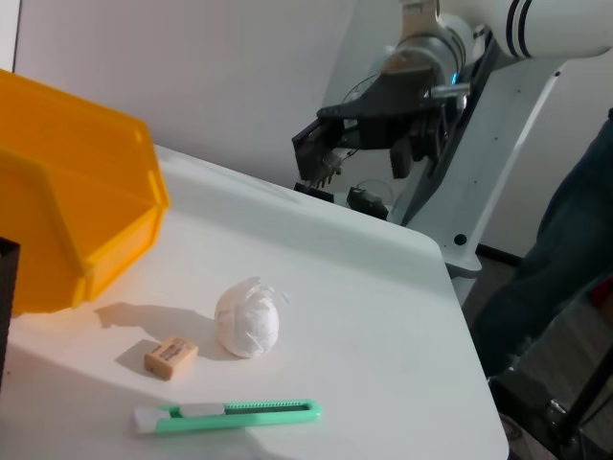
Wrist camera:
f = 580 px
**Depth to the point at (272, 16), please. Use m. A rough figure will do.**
0.74 m.

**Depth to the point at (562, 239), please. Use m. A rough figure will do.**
1.34 m.

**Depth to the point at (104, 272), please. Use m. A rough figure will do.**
0.40 m.

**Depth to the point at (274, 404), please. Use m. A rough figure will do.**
0.39 m.

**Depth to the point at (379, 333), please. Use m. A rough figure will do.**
0.52 m.

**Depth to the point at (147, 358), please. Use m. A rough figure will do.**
0.38 m.

